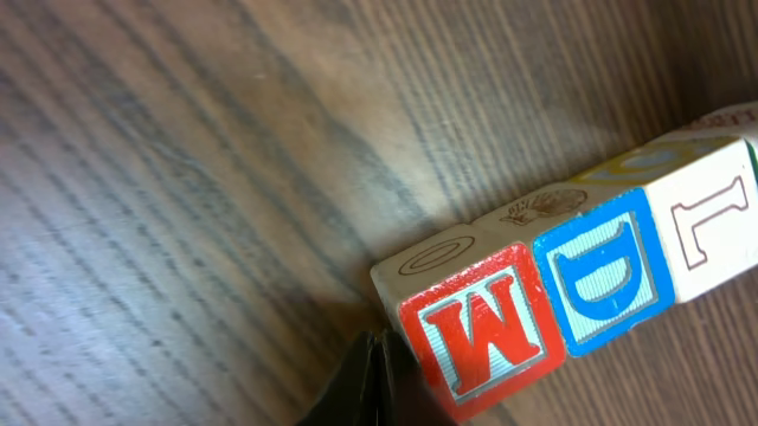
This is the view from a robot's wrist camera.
Laterally, the blue-faced block at pixel (598, 253) lies away from the gripper tips by 5.0 cm to the right.
The lateral and vertical move bringing the gripper in line with the cream-faced block at pixel (693, 175) is 7.3 cm to the right and 4.2 cm up.
The forward offset of the cream-faced block at pixel (693, 175) from the gripper's fingertips along the gripper's axis is 1.1 cm.
For the fingers to point right at the blue-faced block at pixel (598, 253), the wrist-cam view says move up.
